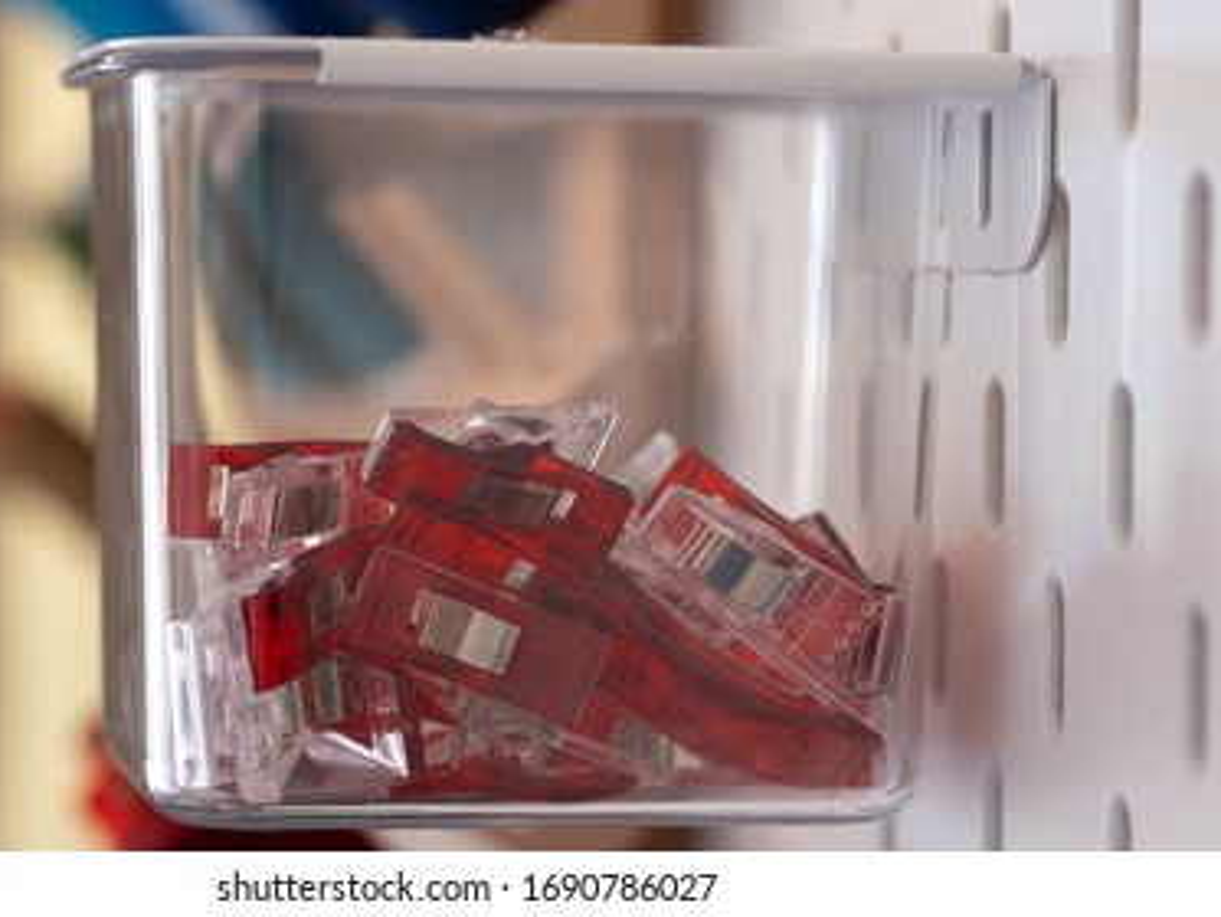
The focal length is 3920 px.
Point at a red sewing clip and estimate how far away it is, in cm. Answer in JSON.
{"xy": [581, 656], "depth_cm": 37.3}
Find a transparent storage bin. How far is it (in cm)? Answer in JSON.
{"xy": [561, 316], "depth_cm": 39.9}
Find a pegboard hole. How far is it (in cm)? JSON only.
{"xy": [1199, 257], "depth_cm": 36.0}
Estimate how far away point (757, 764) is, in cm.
38.3
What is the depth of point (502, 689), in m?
0.373
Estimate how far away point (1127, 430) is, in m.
0.375
